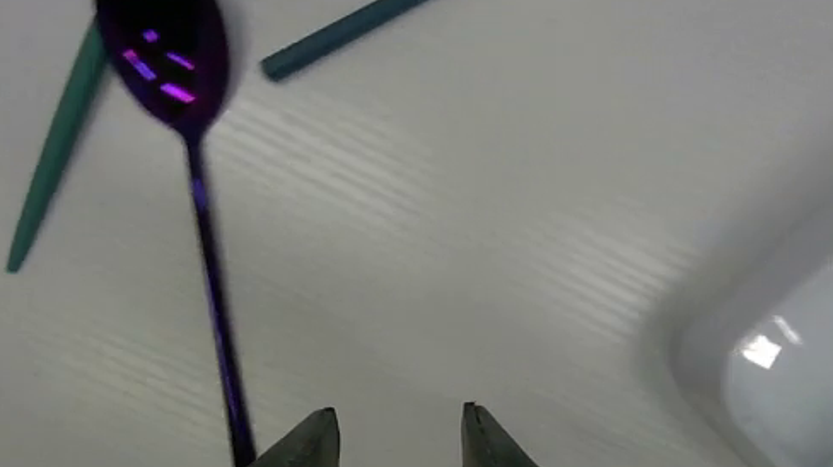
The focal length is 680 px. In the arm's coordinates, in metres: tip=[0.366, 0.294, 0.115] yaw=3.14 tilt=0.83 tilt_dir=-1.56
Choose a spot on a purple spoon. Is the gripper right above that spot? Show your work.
Purple spoon: at (159, 21)
Where the gripper would land: (414, 378)
Gap right in the picture ≈ -0.076 m
Gap up in the picture ≈ 0.113 m
Picture right, in the arm's axes = (cos(yaw), sin(yaw)) = (cos(3.14), sin(3.14)) = (-1.000, 0.002)
Picture up, in the arm's axes = (-sin(yaw), cos(yaw)) = (-0.002, -1.000)
Move = gap right × picture right + gap up × picture up = -0.076 × (-1.000, 0.002) + 0.113 × (-0.002, -1.000) = (0.076, -0.113) m
Goal = tip + move = (0.366, 0.294) + (0.076, -0.113) = (0.442, 0.181) m
Distance to move = √(0.076² + (-0.113)²) = 0.136 m
Lined up (within 0.02 m)? 0.136 ≥ 0.02, so no
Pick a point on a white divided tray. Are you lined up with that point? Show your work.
White divided tray: at (827, 363)
Where the gripper would land: (414, 378)
Gap right in the picture ≈ 0.140 m
Gap up in the picture ≈ 0.003 m
Picture right, in the arm's axes = (cos(yaw), sin(yaw)) = (cos(3.14), sin(3.14)) = (-1.000, 0.002)
Picture up, in the arm's axes = (-sin(yaw), cos(yaw)) = (-0.002, -1.000)
Move = gap right × picture right + gap up × picture up = 0.140 × (-1.000, 0.002) + 0.003 × (-0.002, -1.000) = (-0.140, -0.003) m
Goal = tip + move = (0.366, 0.294) + (-0.140, -0.003) = (0.226, 0.291) m
Distance to move = √((-0.140)² + (-0.003)²) = 0.140 m
Lined up (within 0.02 m)? 0.140 ≥ 0.02, so no
